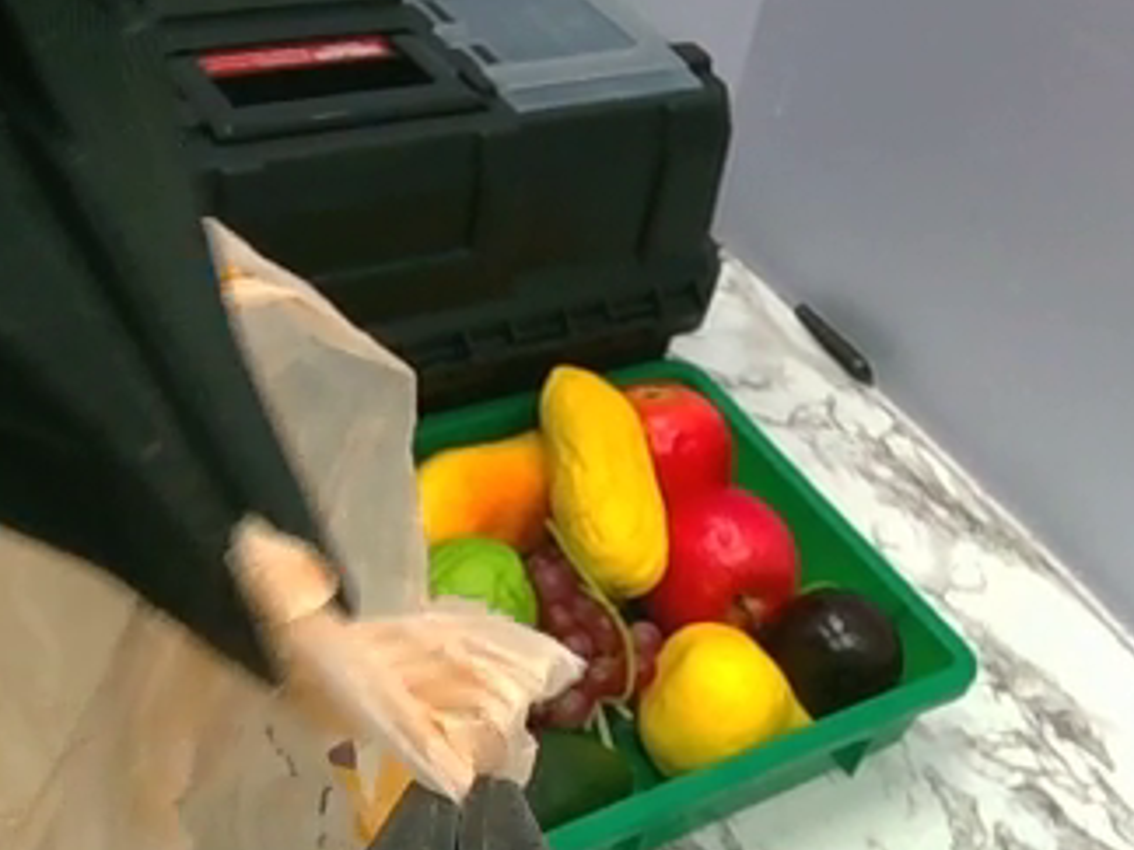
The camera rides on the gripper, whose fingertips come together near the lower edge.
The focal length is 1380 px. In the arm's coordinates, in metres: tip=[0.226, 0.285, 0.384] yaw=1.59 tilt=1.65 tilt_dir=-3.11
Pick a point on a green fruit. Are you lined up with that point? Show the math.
Green fruit: pixel (579, 778)
Spot straight below the gripper: (467, 811)
Offset right in the image ≈ 0.088 m
Offset up in the image ≈ 0.255 m
Image right, in the arm's axes = (cos(yaw), sin(yaw)) = (cos(1.59), sin(1.59)) = (-0.019, 1.000)
Image up, in the arm's axes = (-sin(yaw), cos(yaw)) = (-1.000, -0.019)
Move = offset right × image right + offset up × image up = 0.088 × (-0.019, 1.000) + 0.255 × (-1.000, -0.019) = (-0.257, 0.083) m
Target = tip + move = (0.226, 0.285) + (-0.257, 0.083) = (-0.031, 0.368) m
Length of the move = √((-0.257)² + 0.083²) = 0.270 m
Lined up (within 0.02 m)? 0.270 ≥ 0.02, so no
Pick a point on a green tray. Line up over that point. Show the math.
Green tray: pixel (659, 813)
Spot straight below the gripper: (467, 811)
Offset right in the image ≈ 0.119 m
Offset up in the image ≈ 0.238 m
Image right, in the arm's axes = (cos(yaw), sin(yaw)) = (cos(1.59), sin(1.59)) = (-0.019, 1.000)
Image up, in the arm's axes = (-sin(yaw), cos(yaw)) = (-1.000, -0.019)
Move = offset right × image right + offset up × image up = 0.119 × (-0.019, 1.000) + 0.238 × (-1.000, -0.019) = (-0.240, 0.114) m
Target = tip + move = (0.226, 0.285) + (-0.240, 0.114) = (-0.014, 0.399) m
Length of the move = √((-0.240)² + 0.114²) = 0.266 m
Already lined up (within 0.02 m)? 0.266 ≥ 0.02, so no
